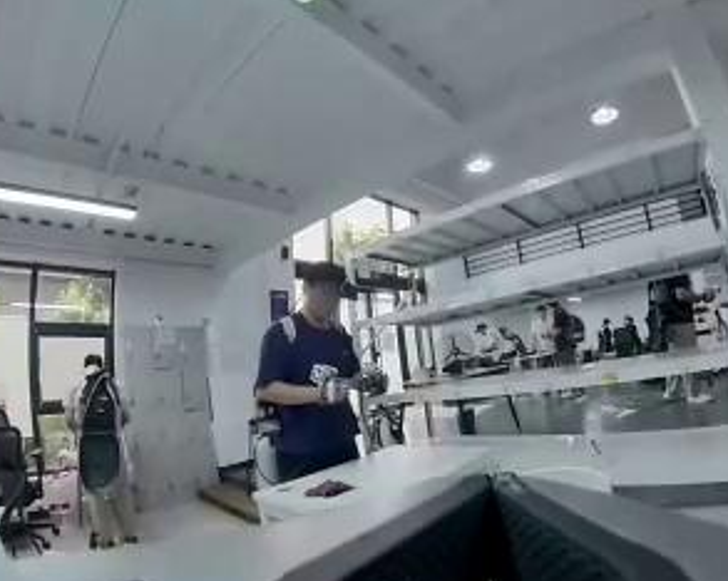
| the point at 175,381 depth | 4.18 m |
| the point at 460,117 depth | 2.39 m |
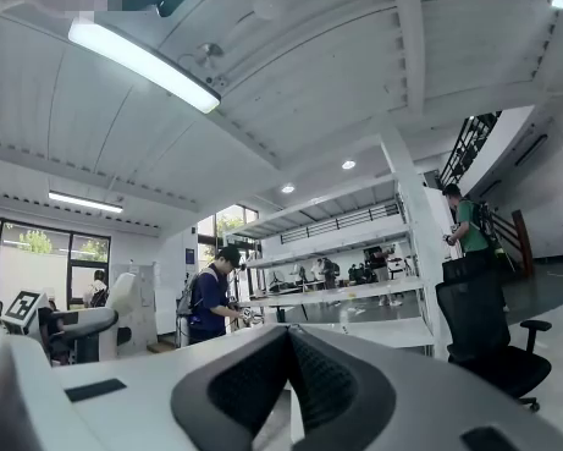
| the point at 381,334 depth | 1.32 m |
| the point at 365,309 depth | 3.96 m |
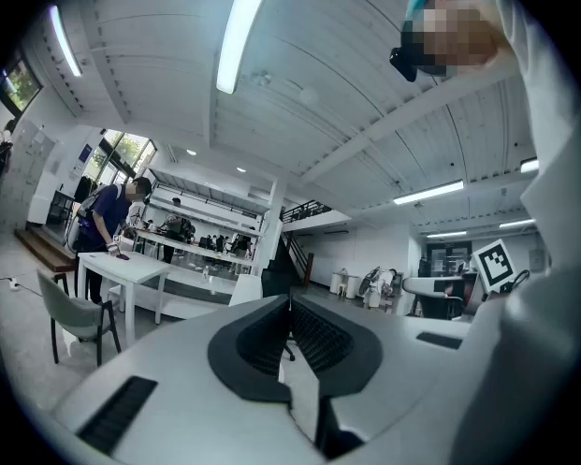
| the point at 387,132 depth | 1.26 m |
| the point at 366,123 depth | 1.38 m |
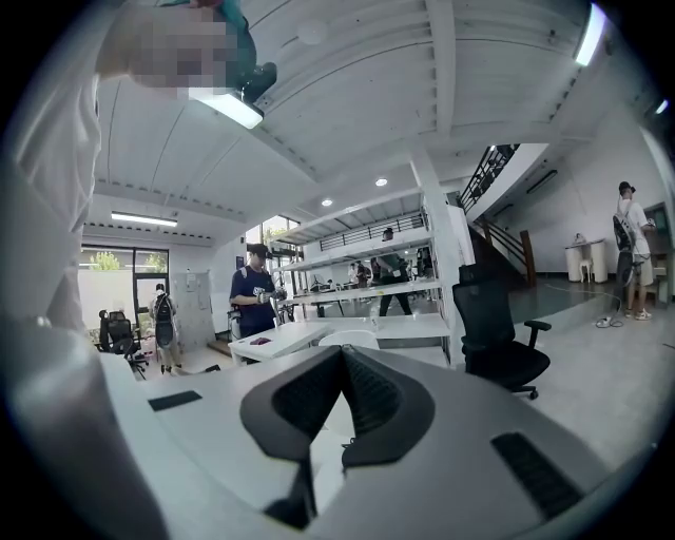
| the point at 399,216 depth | 1.91 m |
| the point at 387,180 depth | 4.38 m |
